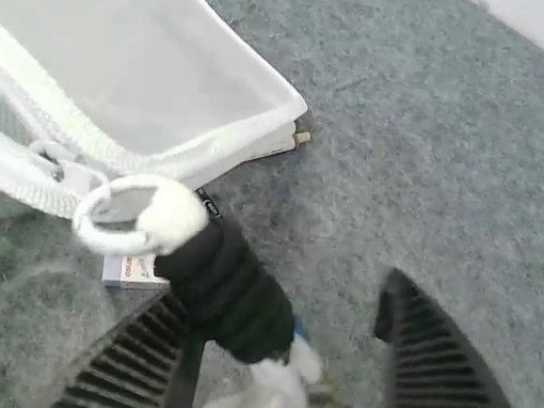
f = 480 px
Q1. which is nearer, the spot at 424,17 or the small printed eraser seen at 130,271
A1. The small printed eraser seen at 130,271

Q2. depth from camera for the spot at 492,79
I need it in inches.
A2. 13.9 inches

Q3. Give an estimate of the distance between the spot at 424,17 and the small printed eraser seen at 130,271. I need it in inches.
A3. 11.1 inches

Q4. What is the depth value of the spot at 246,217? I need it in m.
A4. 0.266 metres

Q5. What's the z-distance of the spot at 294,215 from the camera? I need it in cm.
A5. 27.3 centimetres

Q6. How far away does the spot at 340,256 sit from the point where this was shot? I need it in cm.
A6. 26.9 centimetres

